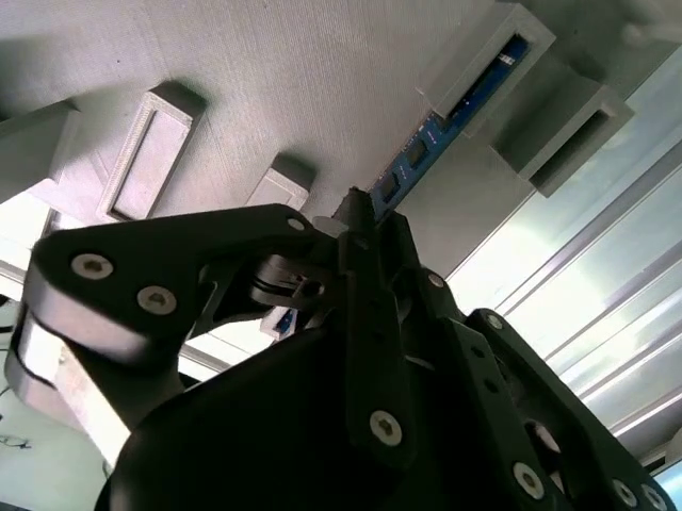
How far from the camera would you say pixel (334, 186) is in metres? Answer in JSON. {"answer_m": 0.166}
pixel (498, 284) or pixel (545, 163) nearer to camera
Answer in JSON. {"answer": "pixel (545, 163)"}
Estimate the camera's range to pixel (354, 233). I need it in metres. Answer in JSON. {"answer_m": 0.120}
